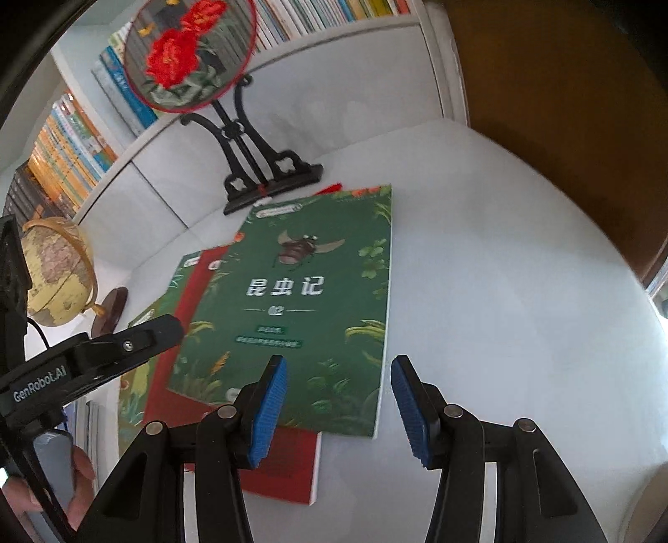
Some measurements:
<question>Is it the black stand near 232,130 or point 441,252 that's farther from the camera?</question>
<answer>the black stand near 232,130</answer>
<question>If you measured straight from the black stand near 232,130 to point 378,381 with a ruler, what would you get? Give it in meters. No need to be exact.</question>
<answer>0.32 m</answer>
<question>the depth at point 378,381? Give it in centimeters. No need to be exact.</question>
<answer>14 cm</answer>
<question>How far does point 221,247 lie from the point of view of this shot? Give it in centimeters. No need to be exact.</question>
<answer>27 cm</answer>
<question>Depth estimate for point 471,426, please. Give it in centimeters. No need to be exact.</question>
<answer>7 cm</answer>
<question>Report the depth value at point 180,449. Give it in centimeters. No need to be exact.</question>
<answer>6 cm</answer>
